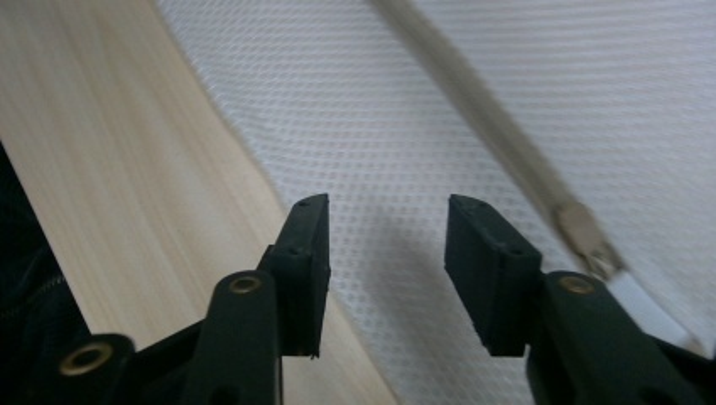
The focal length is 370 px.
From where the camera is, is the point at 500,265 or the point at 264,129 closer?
the point at 500,265

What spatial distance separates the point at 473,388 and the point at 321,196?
85 millimetres

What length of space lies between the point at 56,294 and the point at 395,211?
0.578 ft

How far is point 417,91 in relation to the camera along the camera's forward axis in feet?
0.455

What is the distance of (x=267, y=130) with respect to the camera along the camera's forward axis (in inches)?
5.75

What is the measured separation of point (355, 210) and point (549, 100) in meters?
0.080

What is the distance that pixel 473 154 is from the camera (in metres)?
0.133

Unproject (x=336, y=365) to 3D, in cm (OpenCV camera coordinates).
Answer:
(-0.7, 5.9, 13.1)

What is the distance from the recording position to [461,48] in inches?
5.45

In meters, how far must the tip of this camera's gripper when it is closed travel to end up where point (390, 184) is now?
0.027

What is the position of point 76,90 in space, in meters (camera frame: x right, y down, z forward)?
(-0.125, -0.050, 0.162)

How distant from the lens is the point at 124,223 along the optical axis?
150 mm

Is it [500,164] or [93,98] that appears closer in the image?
[500,164]

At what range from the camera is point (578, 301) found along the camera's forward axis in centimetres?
6.4

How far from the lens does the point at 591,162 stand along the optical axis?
0.415 ft

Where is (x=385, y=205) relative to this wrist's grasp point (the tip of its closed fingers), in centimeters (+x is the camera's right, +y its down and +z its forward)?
(0.2, -0.5, 2.3)

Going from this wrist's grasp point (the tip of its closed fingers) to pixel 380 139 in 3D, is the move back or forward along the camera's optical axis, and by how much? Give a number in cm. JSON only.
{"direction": "forward", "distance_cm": 2.6}

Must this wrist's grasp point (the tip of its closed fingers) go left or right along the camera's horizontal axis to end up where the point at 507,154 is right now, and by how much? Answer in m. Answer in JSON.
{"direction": "right", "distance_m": 0.045}

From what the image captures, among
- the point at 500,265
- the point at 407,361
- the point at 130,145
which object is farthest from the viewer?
the point at 130,145

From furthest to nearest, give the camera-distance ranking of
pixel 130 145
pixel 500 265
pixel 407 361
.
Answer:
pixel 130 145 > pixel 407 361 > pixel 500 265

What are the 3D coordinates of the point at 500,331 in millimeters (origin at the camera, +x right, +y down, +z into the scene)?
(29, 27, 75)

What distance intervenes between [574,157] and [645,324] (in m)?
0.059

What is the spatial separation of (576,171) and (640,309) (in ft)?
0.162

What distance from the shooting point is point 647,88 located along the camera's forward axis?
0.416 ft

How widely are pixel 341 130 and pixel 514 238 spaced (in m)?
0.083

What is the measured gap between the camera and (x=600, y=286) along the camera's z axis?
0.068 metres

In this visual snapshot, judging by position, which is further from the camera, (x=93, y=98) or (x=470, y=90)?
(x=93, y=98)
